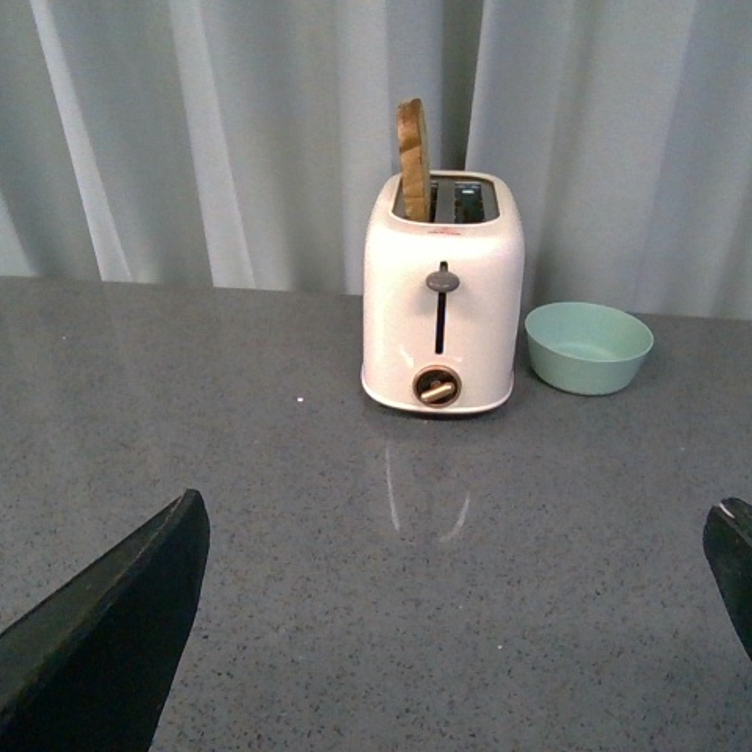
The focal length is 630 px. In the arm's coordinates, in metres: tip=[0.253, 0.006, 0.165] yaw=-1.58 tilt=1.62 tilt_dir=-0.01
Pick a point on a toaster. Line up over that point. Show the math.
Toaster: pixel (442, 300)
Where the gripper would land: below the image
Gap right in the image ≈ 0.030 m
Gap up in the image ≈ 0.366 m
Image right, in the arm's axes = (cos(yaw), sin(yaw)) = (cos(-1.58), sin(-1.58)) = (-0.009, -1.000)
Image up, in the arm's axes = (-sin(yaw), cos(yaw)) = (1.000, -0.009)
Move = gap right × image right + gap up × image up = 0.030 × (-0.009, -1.000) + 0.366 × (1.000, -0.009) = (0.366, -0.033) m
Target = tip + move = (0.253, 0.006) + (0.366, -0.033) = (0.619, -0.027) m
Distance to move = √(0.366² + (-0.033)²) = 0.367 m
Lined up to begin with (within 0.02 m)? 0.367 ≥ 0.02, so no
